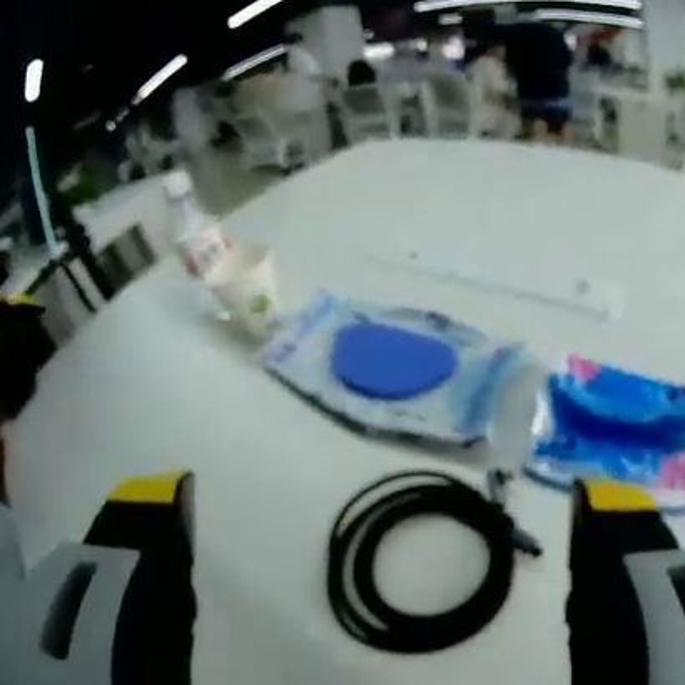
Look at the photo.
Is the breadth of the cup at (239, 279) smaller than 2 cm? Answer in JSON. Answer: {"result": false}
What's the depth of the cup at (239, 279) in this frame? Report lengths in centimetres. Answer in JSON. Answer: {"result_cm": 30.0}
